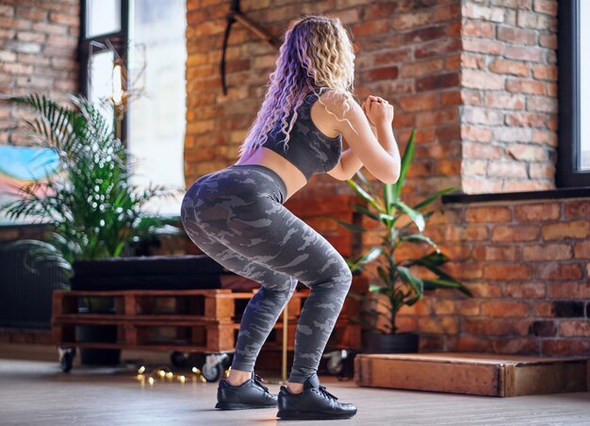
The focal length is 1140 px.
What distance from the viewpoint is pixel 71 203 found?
6.16 meters

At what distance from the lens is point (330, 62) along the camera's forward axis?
3508mm

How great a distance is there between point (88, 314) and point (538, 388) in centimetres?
243

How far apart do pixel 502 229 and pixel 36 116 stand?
393cm

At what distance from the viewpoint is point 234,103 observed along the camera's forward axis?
20.6 ft

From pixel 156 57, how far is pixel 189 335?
2.09 metres

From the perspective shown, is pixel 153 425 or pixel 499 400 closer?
pixel 153 425

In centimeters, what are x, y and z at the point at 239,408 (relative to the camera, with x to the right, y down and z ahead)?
(-18, 64, 376)

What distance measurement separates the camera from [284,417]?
350 cm

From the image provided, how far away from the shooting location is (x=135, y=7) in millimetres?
7723

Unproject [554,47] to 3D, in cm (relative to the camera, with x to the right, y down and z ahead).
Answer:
(124, -79, 546)

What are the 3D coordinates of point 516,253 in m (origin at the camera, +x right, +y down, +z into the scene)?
(0.97, 0.18, 5.02)

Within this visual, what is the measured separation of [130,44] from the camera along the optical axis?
25.0 ft

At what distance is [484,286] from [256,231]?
1995 mm

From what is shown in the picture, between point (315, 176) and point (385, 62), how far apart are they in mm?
746

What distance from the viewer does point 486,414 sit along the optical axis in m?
3.70

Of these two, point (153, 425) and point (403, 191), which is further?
point (403, 191)

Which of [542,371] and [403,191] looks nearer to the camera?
[542,371]

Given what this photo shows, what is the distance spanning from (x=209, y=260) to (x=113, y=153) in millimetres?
1395

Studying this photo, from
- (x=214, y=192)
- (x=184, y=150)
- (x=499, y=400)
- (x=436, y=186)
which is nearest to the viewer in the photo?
(x=214, y=192)

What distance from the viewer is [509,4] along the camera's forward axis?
5363mm

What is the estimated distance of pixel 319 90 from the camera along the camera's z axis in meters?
3.48

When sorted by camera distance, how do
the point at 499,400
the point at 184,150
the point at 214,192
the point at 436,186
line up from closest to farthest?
the point at 214,192
the point at 499,400
the point at 436,186
the point at 184,150
